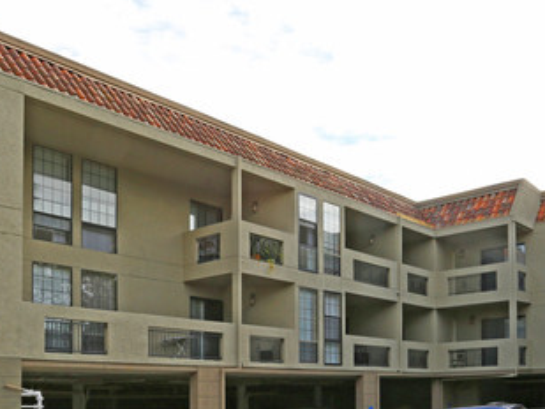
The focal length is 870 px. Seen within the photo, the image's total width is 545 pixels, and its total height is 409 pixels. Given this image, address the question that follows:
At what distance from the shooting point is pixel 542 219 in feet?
120

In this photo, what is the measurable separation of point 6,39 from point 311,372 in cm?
1390

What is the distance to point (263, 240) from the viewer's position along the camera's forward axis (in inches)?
1013

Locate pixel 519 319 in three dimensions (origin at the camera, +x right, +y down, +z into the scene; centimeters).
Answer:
(982, 465, 3590)

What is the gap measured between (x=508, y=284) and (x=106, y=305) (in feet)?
57.7

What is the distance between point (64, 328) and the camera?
19152 mm

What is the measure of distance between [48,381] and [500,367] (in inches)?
682

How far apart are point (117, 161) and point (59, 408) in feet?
35.9

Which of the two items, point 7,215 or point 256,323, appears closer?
point 7,215

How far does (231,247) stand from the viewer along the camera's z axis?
81.4 feet

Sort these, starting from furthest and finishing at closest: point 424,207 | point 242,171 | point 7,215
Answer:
point 424,207
point 242,171
point 7,215

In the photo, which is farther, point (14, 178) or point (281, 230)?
point (281, 230)

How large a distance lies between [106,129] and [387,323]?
15582mm

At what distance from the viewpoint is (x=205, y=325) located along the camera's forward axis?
2312cm

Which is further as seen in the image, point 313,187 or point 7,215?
point 313,187

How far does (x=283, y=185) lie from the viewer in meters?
26.9

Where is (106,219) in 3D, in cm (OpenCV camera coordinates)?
(-462, 42, 2383)

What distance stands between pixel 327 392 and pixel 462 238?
345 inches

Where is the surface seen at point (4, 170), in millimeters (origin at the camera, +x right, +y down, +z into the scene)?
(-5739, -743, 18124)

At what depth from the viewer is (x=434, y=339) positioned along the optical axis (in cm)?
3545

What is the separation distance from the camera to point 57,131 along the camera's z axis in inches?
833

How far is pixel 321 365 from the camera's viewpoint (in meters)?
27.6

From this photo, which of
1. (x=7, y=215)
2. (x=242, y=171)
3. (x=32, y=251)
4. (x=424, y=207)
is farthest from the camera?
(x=424, y=207)
